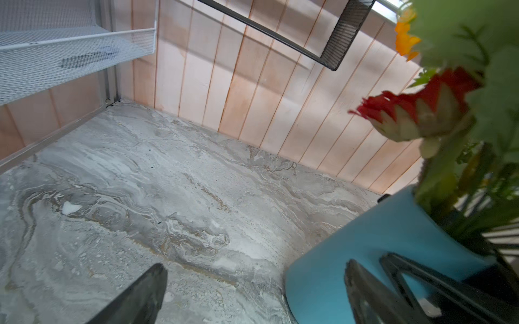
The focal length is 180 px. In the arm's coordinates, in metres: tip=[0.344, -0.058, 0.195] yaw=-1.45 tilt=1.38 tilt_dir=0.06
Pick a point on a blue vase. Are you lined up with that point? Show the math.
Blue vase: pixel (395, 227)
Going straight down, the gripper lands: below the picture
Error right in the picture ≈ 0.132 m
Error up in the picture ≈ 0.051 m
Picture right, in the arm's axes = (cos(yaw), sin(yaw)) = (cos(-1.45), sin(-1.45)) = (0.121, -0.993)
Picture up, in the arm's axes = (-sin(yaw), cos(yaw)) = (0.993, 0.121)
Move = error right × picture right + error up × picture up = 0.132 × (0.121, -0.993) + 0.051 × (0.993, 0.121) = (0.067, -0.125) m
Target = tip + move = (0.344, -0.058) + (0.067, -0.125) = (0.411, -0.183) m
Distance to move = √(0.067² + (-0.125)²) = 0.142 m
Lined up (within 0.02 m)? 0.142 ≥ 0.02, so no
